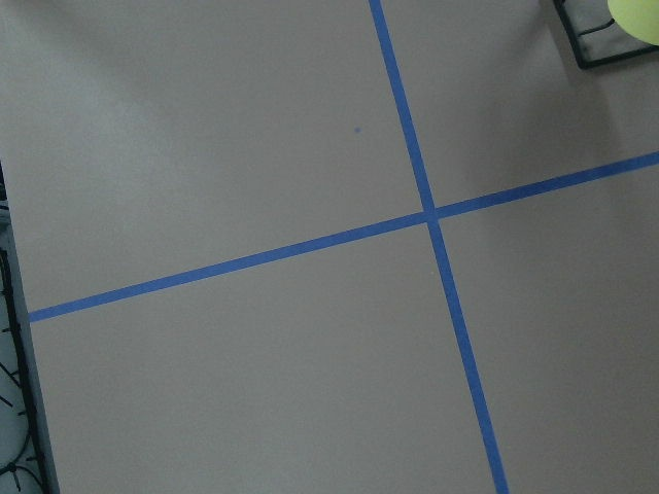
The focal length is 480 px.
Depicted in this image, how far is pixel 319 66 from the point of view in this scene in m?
0.44

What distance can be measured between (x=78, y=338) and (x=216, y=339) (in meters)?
0.14

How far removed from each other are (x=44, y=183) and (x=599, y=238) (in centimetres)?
52.1

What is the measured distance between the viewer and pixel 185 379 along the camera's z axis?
446mm

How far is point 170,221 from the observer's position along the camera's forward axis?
0.46 meters

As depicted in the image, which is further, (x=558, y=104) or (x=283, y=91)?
(x=283, y=91)

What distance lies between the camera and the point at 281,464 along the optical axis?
42.8cm

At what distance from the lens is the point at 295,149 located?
441mm

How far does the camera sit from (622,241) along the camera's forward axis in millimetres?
394

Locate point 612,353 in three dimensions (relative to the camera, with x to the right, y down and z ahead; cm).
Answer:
(23.2, 8.6, 39.1)

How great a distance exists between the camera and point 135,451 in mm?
450

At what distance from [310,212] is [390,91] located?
0.13 m

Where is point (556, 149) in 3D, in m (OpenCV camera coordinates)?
(0.193, -0.084, 0.405)

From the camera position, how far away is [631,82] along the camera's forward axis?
0.40 metres

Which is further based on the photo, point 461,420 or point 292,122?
point 292,122

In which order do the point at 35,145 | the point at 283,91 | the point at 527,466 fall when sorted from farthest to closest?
the point at 35,145 → the point at 283,91 → the point at 527,466

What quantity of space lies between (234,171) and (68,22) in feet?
0.79

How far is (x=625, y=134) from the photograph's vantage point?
1.304ft

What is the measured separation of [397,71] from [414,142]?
6.7 cm

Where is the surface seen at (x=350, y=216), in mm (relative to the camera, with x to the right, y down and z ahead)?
(19, -29, 430)

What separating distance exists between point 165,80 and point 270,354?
283 millimetres

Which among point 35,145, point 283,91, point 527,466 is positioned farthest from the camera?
point 35,145
